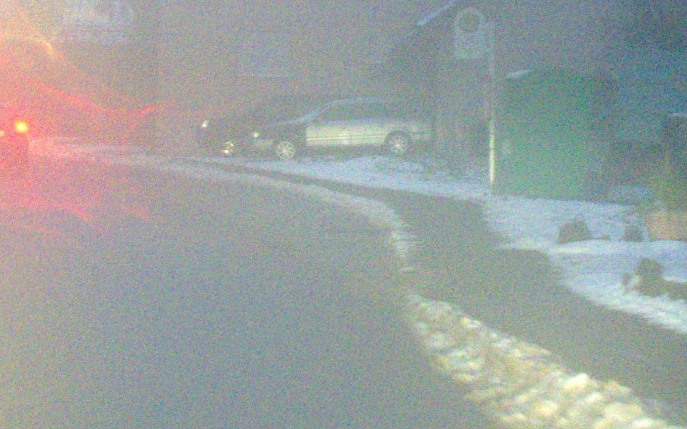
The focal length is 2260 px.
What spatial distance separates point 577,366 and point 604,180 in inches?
887

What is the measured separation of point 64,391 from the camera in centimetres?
1259

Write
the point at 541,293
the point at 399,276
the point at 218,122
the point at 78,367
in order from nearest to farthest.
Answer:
1. the point at 78,367
2. the point at 541,293
3. the point at 399,276
4. the point at 218,122

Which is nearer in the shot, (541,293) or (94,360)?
(94,360)

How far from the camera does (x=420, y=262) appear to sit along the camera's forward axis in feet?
74.5

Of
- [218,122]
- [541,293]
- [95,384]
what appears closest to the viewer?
[95,384]

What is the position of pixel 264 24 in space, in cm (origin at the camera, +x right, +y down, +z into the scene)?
(-207, -496, 5914)

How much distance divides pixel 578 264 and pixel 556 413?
10.4 meters

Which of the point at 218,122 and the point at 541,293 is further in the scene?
the point at 218,122

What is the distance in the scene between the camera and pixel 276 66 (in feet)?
195

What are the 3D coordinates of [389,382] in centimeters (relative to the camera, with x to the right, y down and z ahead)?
(27, 97, 1312)

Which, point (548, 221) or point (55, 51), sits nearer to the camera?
point (548, 221)

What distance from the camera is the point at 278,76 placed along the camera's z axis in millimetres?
59203

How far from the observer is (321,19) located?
195 feet

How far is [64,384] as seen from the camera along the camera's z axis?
41.9 ft

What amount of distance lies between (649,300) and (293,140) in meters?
36.8

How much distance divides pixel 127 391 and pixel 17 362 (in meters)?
1.47

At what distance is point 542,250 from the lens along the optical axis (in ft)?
77.5

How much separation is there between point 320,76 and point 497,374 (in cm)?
4640

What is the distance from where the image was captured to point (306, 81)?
59281 millimetres

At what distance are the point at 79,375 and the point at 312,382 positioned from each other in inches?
55.0

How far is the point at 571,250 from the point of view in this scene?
2283 centimetres

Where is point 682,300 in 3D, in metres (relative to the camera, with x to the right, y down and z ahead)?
(2.48, 0.63, 16.67)
